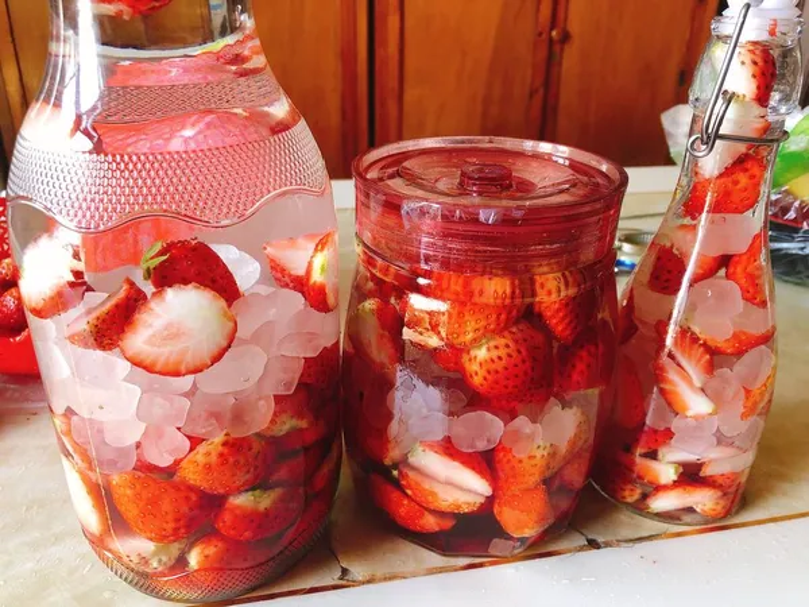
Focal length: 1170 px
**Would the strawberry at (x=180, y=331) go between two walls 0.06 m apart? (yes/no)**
Yes.

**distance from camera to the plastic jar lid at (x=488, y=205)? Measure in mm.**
The plastic jar lid at (x=488, y=205) sits about 388 mm away.

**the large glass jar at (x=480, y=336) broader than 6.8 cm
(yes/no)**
Yes.

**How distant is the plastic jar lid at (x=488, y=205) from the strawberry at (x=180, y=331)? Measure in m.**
I'd say 0.109 m.

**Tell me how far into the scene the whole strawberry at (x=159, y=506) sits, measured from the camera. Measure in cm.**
Somewhere near 39.8 cm.

